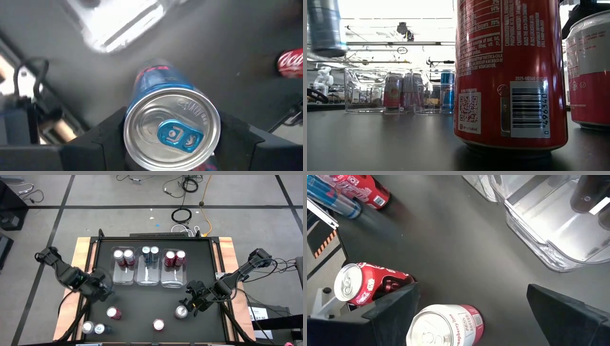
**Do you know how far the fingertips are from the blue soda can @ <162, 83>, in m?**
0.033 m.

